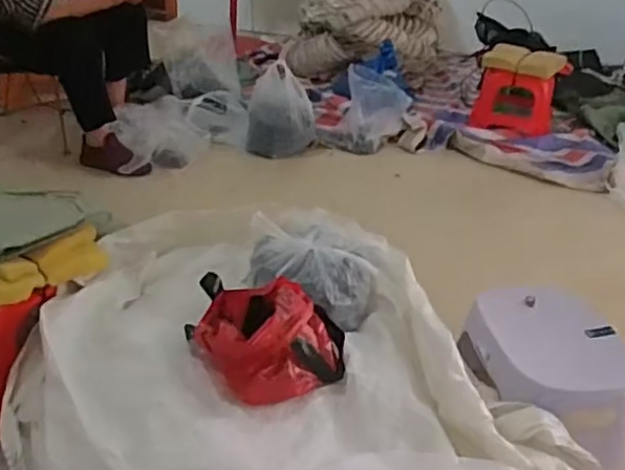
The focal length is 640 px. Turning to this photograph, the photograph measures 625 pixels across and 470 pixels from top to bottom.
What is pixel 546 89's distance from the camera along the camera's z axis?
249.5 cm

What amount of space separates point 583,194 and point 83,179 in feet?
5.30

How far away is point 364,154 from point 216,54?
0.87 m

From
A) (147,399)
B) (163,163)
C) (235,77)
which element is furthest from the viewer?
(235,77)

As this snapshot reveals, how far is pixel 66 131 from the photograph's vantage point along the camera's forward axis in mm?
2229

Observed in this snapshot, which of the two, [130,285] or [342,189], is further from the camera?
[342,189]

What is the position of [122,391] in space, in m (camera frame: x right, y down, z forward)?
(-0.278, 0.229, 0.928)

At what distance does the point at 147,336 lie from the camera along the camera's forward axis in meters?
1.04

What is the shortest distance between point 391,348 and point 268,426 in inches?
9.98

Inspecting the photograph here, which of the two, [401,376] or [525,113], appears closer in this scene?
[401,376]

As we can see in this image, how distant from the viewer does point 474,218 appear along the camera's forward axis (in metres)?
2.19

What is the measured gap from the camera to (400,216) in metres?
2.19

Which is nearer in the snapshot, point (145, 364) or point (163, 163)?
point (145, 364)

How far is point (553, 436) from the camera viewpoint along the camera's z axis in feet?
2.94

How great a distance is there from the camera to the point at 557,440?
35.54 inches

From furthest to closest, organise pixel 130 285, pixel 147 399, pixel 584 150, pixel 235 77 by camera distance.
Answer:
pixel 235 77, pixel 584 150, pixel 130 285, pixel 147 399

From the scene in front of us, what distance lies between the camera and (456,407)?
3.100 feet

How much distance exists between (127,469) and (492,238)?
1.60 metres

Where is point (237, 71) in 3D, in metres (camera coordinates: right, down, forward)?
(-0.323, -0.702, 2.738)

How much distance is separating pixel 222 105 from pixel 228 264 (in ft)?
4.28

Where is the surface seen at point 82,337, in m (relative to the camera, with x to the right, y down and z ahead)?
(-0.368, 0.163, 1.017)

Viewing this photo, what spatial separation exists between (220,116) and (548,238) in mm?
1251

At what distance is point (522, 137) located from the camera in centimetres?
259.4
